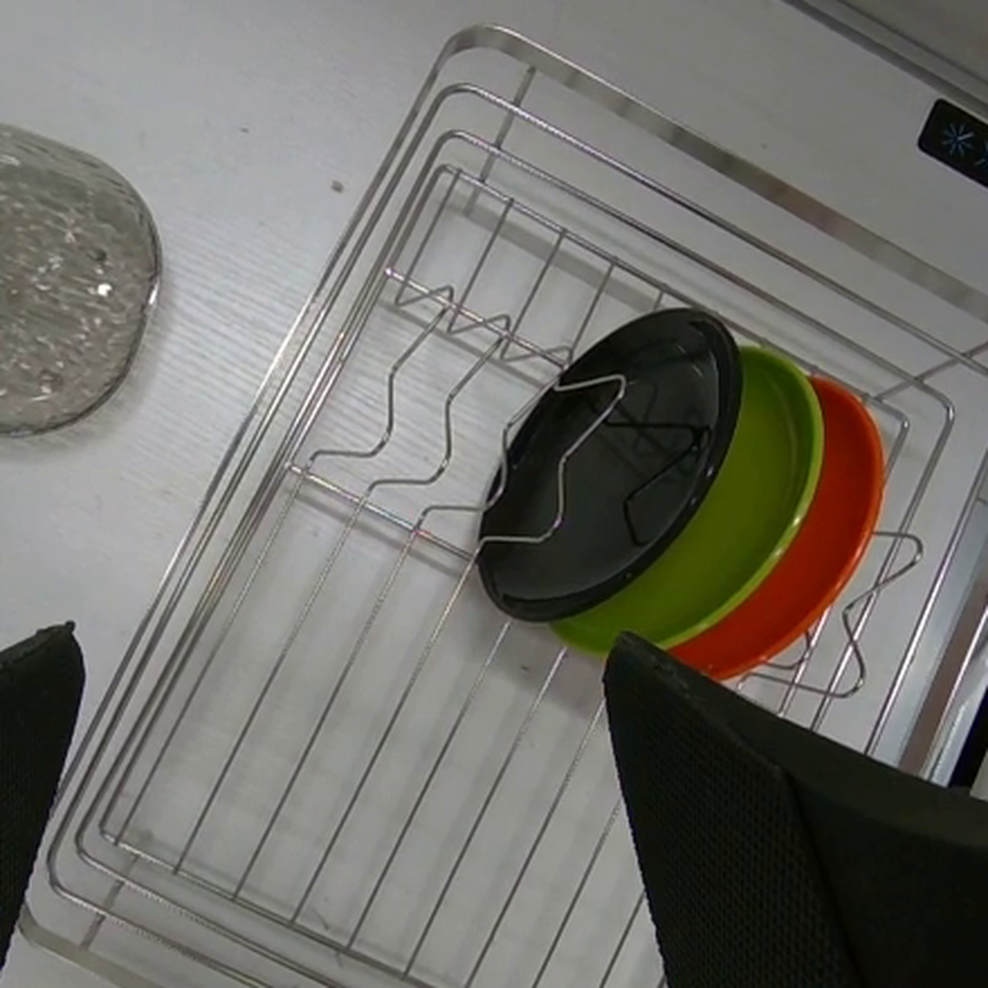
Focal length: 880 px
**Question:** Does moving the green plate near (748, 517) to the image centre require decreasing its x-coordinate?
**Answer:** yes

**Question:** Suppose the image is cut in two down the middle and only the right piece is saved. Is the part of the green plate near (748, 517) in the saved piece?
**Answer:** yes

